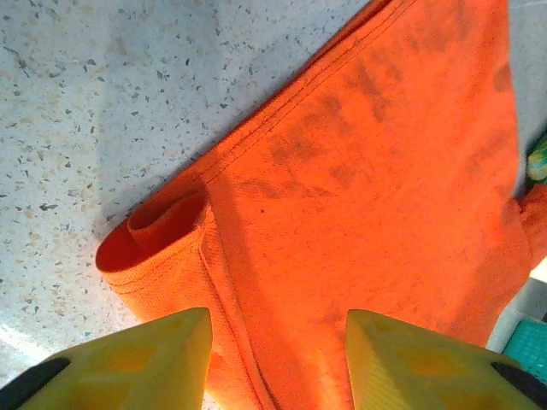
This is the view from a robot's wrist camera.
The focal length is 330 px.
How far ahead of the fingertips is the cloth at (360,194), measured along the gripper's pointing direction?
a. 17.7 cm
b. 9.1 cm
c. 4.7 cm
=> a
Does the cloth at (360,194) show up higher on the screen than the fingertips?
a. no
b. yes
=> b
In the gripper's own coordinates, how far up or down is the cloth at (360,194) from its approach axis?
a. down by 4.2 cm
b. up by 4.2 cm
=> a
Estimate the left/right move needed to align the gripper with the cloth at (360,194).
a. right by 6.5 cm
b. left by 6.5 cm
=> a
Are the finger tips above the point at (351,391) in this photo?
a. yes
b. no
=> a
